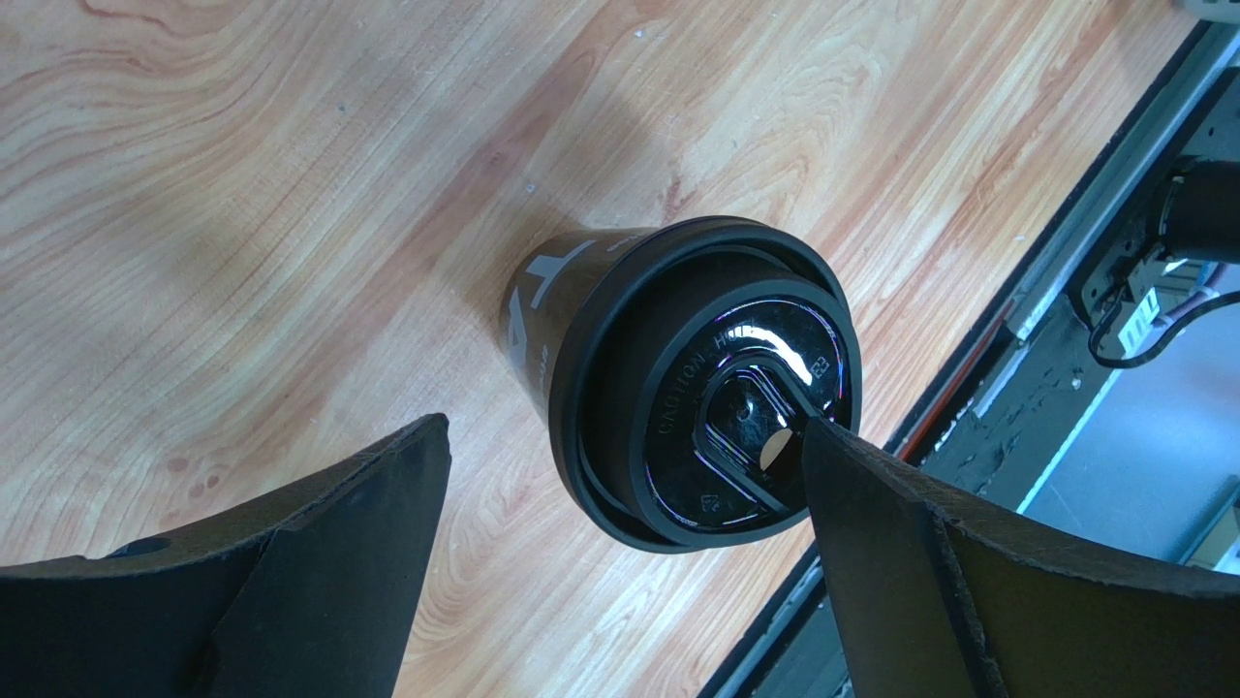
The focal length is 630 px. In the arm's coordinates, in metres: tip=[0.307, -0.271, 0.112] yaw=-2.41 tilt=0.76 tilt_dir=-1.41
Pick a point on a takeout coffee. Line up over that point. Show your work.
Takeout coffee: pixel (684, 381)
Going straight down, the gripper lands at: (625, 435)
Offset right in the picture ≈ 0.008 m
Offset up in the picture ≈ 0.015 m
Picture right, in the arm's axes = (cos(yaw), sin(yaw)) = (cos(-2.41), sin(-2.41)) = (-0.744, -0.668)
Picture up, in the arm's axes = (-sin(yaw), cos(yaw)) = (0.668, -0.744)
Move = offset right · picture right + offset up · picture up = 0.008 · (-0.744, -0.668) + 0.015 · (0.668, -0.744) = (0.004, -0.017) m
New position = tip + move = (0.307, -0.271) + (0.004, -0.017) = (0.311, -0.288) m
Distance to move = √(0.004² + (-0.017)²) = 0.017 m
Lined up before moving (within 0.02 m)? 0.017 < 0.02, so yes
